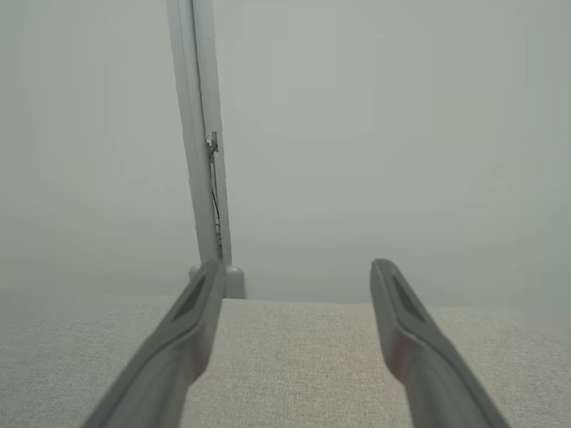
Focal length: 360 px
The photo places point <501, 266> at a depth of 64 cm.
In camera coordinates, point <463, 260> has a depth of 65 cm.
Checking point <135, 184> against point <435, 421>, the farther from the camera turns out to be point <135, 184>.
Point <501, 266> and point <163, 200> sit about 63 cm from each other.
